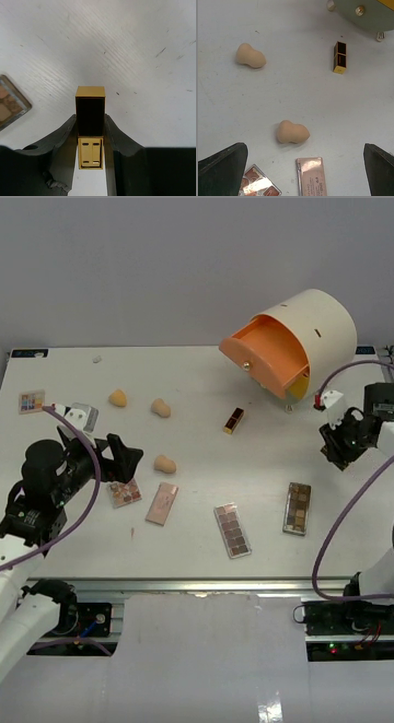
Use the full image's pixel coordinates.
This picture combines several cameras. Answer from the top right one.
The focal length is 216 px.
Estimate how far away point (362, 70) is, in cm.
50.4
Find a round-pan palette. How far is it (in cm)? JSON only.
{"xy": [255, 194], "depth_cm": 32.9}
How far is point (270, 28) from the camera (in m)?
0.485
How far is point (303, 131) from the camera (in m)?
0.368
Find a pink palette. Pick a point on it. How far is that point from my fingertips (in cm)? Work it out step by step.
Where the fingertips would meet: pixel (304, 148), depth ≈ 14.9 cm
Pink palette: pixel (313, 189), depth ≈ 35.1 cm
Forward = object depth − fingertip depth = 35.1 − 14.9 = 20.2 cm
Right of the fingertips ≈ 0.8 cm
Down from the fingertips ≈ 9.0 cm
Total distance = √(forward² + right² + down²) = √(20.2² + 0.8² + 9.0²) = 22.1 cm
